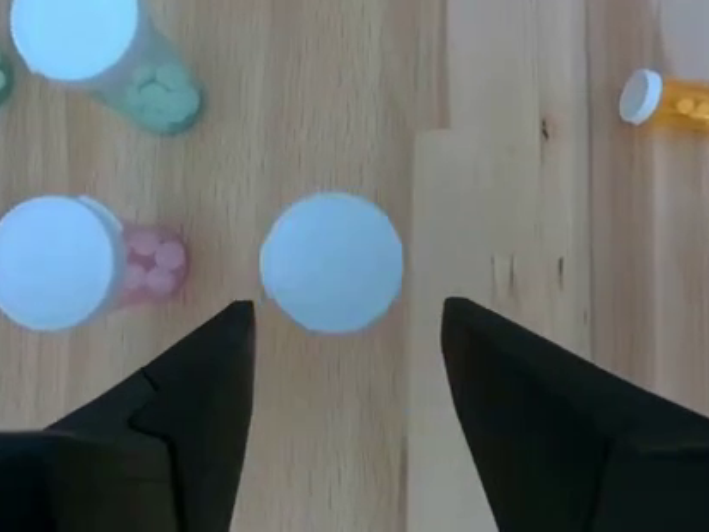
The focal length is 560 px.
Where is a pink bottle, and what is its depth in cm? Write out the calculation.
Position in the image: (333, 263)
Opposite edges: (260, 263), (402, 263)
Span in the image = 402 − 260 = 142 px
Real span ≈ 2.6 cm
Depth = focal length × real span / span in the image = 560 × 2.6 / 142 = 10.3 cm
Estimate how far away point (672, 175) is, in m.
0.299
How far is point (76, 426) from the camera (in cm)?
5.9
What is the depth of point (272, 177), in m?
0.166
